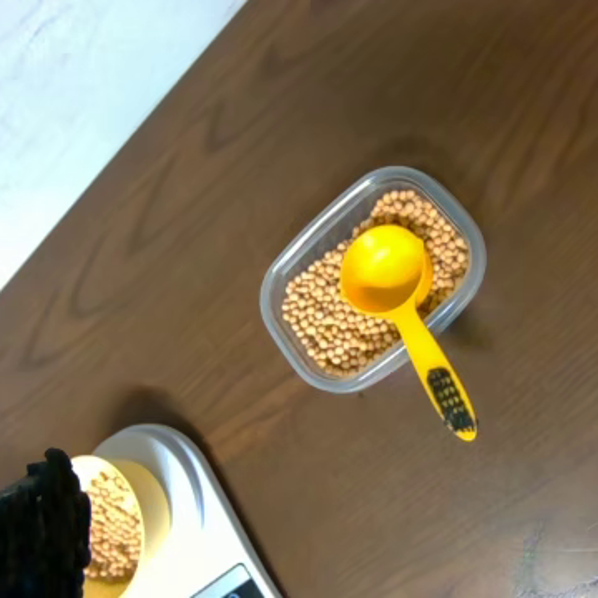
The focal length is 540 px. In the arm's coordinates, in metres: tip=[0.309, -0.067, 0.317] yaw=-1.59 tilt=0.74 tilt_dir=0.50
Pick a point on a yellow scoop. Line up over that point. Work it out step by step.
Yellow scoop: at (387, 268)
Where the gripper would land: (522, 428)
Gap right in the image ~ -0.081 m
Gap up in the image ~ 0.114 m
Image right, in the arm's axes = (cos(yaw), sin(yaw)) = (cos(-1.59), sin(-1.59)) = (-0.019, -1.000)
Image up, in the arm's axes = (-sin(yaw), cos(yaw)) = (1.000, -0.019)
Move = gap right * image right + gap up * image up = -0.081 * (-0.019, -1.000) + 0.114 * (1.000, -0.019) = (0.116, 0.079) m
New position = tip + move = (0.309, -0.067) + (0.116, 0.079) = (0.425, 0.012) m
Distance to move = sqrt(0.116**2 + 0.079**2) = 0.140 m
Lined up already (within 0.02 m)? 0.140 >= 0.02, so no
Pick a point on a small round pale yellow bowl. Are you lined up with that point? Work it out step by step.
Small round pale yellow bowl: at (155, 512)
Where the gripper would land: (522, 428)
Gap right in the image ~ -0.277 m
Gap up in the image ~ -0.068 m
Image right, in the arm's axes = (cos(yaw), sin(yaw)) = (cos(-1.59), sin(-1.59)) = (-0.019, -1.000)
Image up, in the arm's axes = (-sin(yaw), cos(yaw)) = (1.000, -0.019)
Move = gap right * image right + gap up * image up = -0.277 * (-0.019, -1.000) + (-0.068) * (1.000, -0.019) = (-0.063, 0.278) m
New position = tip + move = (0.309, -0.067) + (-0.063, 0.278) = (0.246, 0.211) m
Distance to move = sqrt((-0.063)**2 + 0.278**2) = 0.285 m
Lined up (within 0.02 m)? 0.285 >= 0.02, so no
